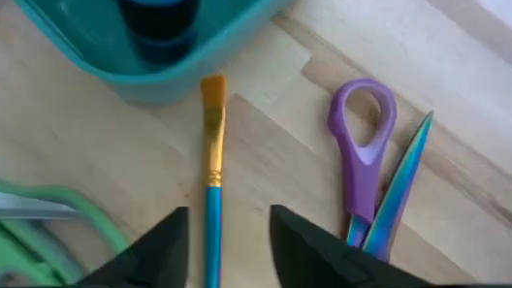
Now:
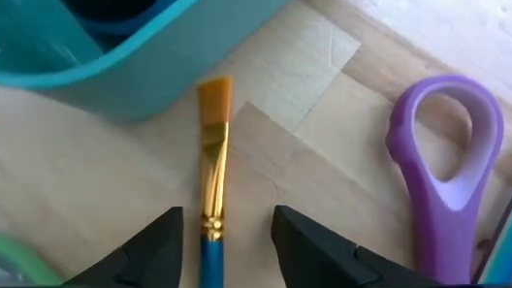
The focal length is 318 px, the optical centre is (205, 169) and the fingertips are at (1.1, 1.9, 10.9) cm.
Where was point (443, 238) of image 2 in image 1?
[360, 183]
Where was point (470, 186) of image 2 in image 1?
[376, 150]
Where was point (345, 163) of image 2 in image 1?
[301, 135]
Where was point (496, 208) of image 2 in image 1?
[392, 165]
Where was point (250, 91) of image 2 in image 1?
[238, 85]
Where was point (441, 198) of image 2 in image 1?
[359, 157]
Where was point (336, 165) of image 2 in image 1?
[295, 136]
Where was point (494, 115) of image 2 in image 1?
[391, 106]
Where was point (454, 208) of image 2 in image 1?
[366, 163]
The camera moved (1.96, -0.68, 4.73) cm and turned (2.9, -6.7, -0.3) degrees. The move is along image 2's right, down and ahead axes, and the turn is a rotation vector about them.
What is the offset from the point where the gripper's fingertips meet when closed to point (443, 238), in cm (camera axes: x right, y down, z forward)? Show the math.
Match in image 1: (360, 183)
Lens distortion: small
Without the rotation = (360, 183) rotated by (-2.9, 6.7, 0.3) degrees = (410, 202)
Disparity in y = 202 - 238 = -36 px
Pixels from centre = 202 - 169 = 33 px
Depth = (focal length * move down - pixels from centre * move ahead) / disparity = (318 * (-0.68) - 33 * 4.73) / (-36) = (-216.24 - 156.09) / (-36) = -372.33 / (-36) = 10.3 cm
Right of the camera = (x - centre x) * depth / focal length = (443 - 205) * 10.3 / 318 = 7.7 cm
Down from the camera = (y - centre y) * depth / focal length = (238 - 169) * 10.3 / 318 = 2.2 cm
From the fingertips = (right, down, depth) - fingertips = (7.7, 2.2, 10.3) - (1.1, 1.9, 10.9) = (6.6, 0.3, -0.6) cm
Would closing now pinch that exact spot? no
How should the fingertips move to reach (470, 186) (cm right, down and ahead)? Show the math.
Match in image 1: (376, 150)
Lens distortion: small
Without the rotation = (376, 150) rotated by (-2.9, 6.7, 0.3) degrees = (427, 166)
Disparity in x = 427 - 470 = -43 px
Pixels from centre = 427 - 205 = 222 px
Depth = (focal length * move right - pixels from centre * move ahead) / disparity = (318 * 1.96 - 222 * 4.73) / (-43) = (623.28 - 1050.06) / (-43) = -426.78 / (-43) = 9.9 cm
Right of the camera = (x - centre x) * depth / focal length = (470 - 205) * 9.9 / 318 = 8.2 cm
Down from the camera = (y - centre y) * depth / focal length = (186 - 169) * 9.9 / 318 = 0.5 cm
From the fingertips = (right, down, depth) - fingertips = (8.2, 0.5, 9.9) - (1.1, 1.9, 10.9) = (7.1, -1.4, -1.0) cm
Would closing now pinch that exact spot? no
